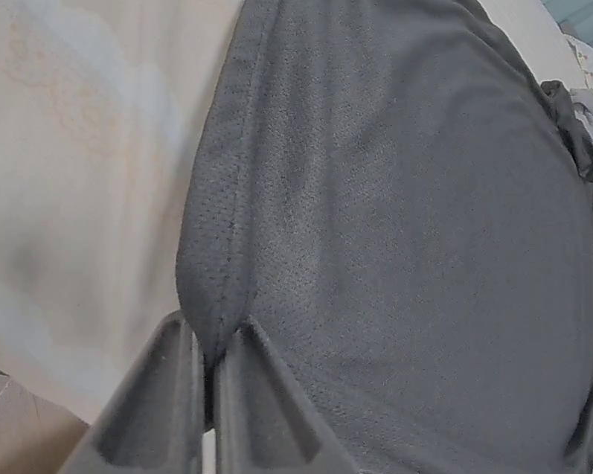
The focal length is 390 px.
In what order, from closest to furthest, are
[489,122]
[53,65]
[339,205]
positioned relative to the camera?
[53,65] → [339,205] → [489,122]

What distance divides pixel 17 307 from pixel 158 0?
110 mm

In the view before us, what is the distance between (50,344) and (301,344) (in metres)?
0.076

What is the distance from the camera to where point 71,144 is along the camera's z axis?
0.090 metres

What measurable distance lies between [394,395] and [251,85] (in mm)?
132

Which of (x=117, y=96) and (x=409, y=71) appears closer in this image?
(x=117, y=96)

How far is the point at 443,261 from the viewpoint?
196 millimetres

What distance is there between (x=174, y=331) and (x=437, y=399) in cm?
14.0

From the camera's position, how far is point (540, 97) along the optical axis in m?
0.392

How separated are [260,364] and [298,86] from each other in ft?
0.360

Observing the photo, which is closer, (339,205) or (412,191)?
(339,205)

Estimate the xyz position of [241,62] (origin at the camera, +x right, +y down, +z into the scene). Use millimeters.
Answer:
(-18, -62, 129)

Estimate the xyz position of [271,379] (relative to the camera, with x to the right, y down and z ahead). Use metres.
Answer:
(-0.004, 0.027, 0.075)

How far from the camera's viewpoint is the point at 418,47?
225 mm

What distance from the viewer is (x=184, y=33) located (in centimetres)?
11.8

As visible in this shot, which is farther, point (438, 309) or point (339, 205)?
point (438, 309)

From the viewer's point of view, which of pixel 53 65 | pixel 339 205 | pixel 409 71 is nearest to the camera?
pixel 53 65

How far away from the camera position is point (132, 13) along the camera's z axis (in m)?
0.104

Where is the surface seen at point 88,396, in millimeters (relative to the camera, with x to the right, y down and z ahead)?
(-57, 50, 103)

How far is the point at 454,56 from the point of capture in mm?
264

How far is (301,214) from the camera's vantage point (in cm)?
13.7

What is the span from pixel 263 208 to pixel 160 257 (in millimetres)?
37

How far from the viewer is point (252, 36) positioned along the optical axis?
0.134m
